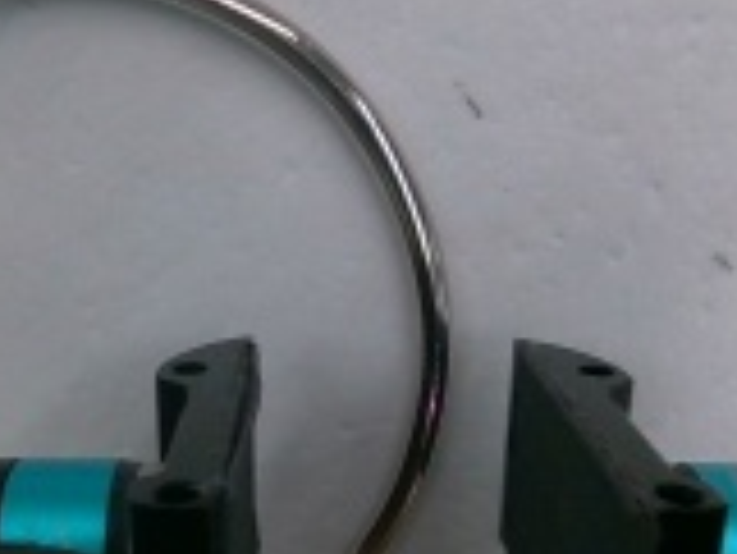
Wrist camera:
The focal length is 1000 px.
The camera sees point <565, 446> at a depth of 3.2 inches.
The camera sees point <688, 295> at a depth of 4.3 inches.
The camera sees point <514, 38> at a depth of 4.1 inches.
